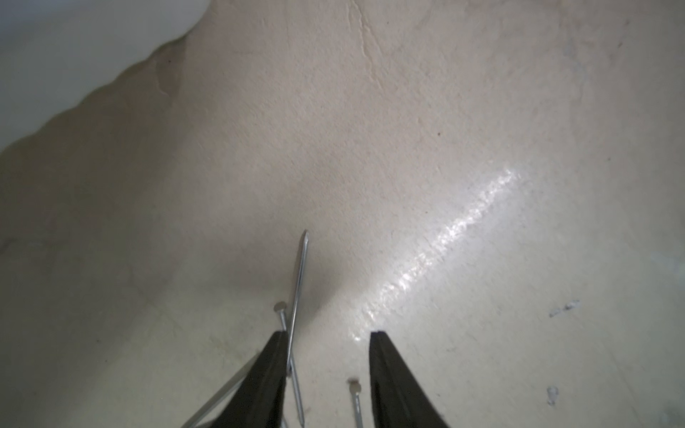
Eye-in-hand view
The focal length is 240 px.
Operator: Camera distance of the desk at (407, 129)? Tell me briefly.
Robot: Maybe 115mm.
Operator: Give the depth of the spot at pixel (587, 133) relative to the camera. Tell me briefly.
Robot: The depth is 114mm.
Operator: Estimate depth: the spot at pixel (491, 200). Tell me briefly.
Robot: 119mm or so.
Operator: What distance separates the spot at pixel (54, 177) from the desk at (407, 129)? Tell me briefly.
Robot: Just about 176mm.
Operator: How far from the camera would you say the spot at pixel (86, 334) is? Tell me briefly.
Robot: Maybe 132mm.
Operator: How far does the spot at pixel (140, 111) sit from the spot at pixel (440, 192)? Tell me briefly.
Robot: The distance is about 150mm.
